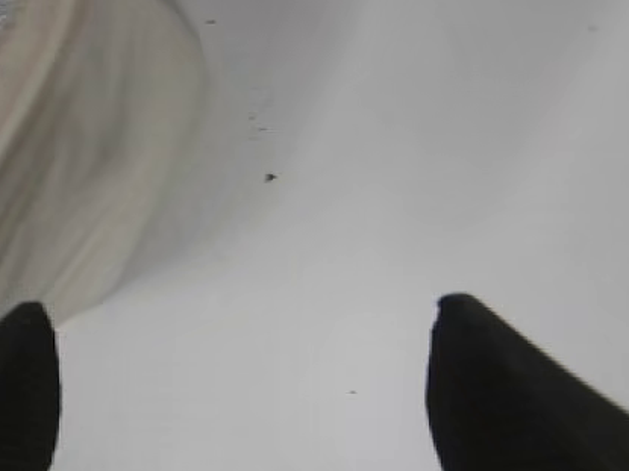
[request] Depth to the spot at [147, 230], please. I need it in mm. Answer in JSON.
[reply] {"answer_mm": 309}
[request] Estimate how far from the lens the spot at [510, 9] is. I need it in mm. Answer in JSON.
[reply] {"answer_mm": 287}
[request] In this picture, how far from the camera is the spot at [237, 452], in mm? Answer in JSON.
[reply] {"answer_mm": 318}
[request] How far would I have to move to get from the spot at [176, 147] to the spot at [441, 106] in a straight line, in mm? Answer in JSON.
[reply] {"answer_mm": 108}
[request] Taking 200 mm as the threshold, is the spot at [441, 106] beyond it from the camera? Answer in JSON.
[reply] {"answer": true}
[request] Estimate how far from the lens the spot at [187, 244] is. I need it in mm. Answer in JSON.
[reply] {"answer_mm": 308}
